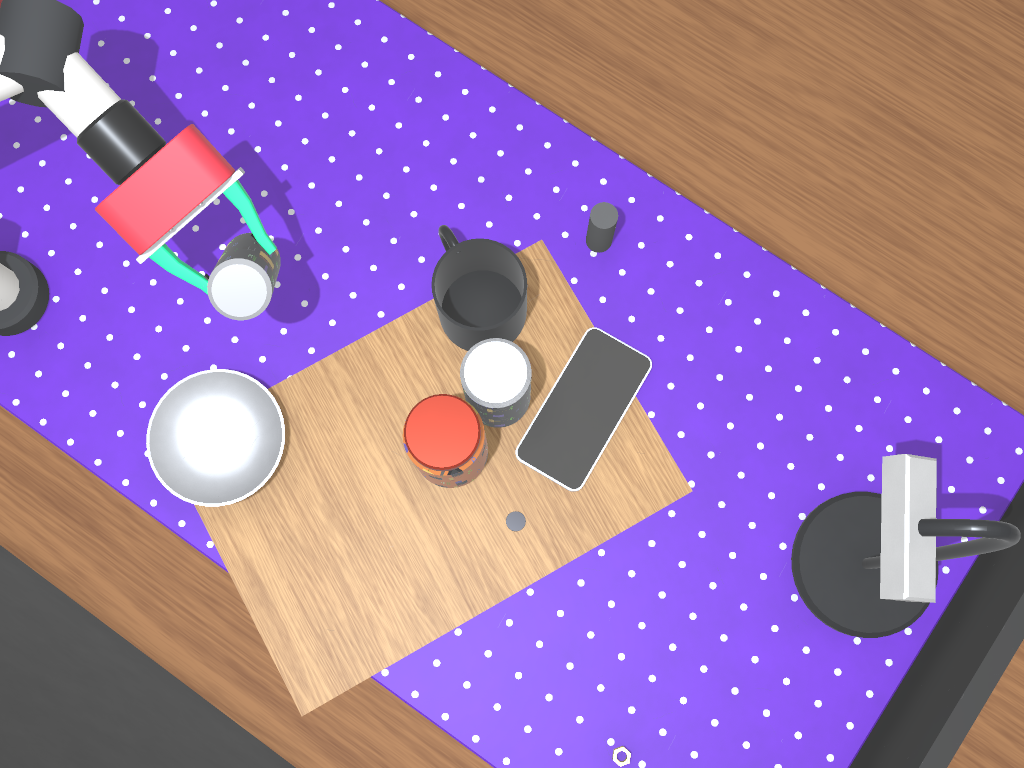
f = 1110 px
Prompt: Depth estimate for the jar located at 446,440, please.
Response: About 39.1 in.

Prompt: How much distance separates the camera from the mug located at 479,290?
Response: Its depth is about 45.6 in.

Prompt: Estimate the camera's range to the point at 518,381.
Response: 40.1 in from the camera.

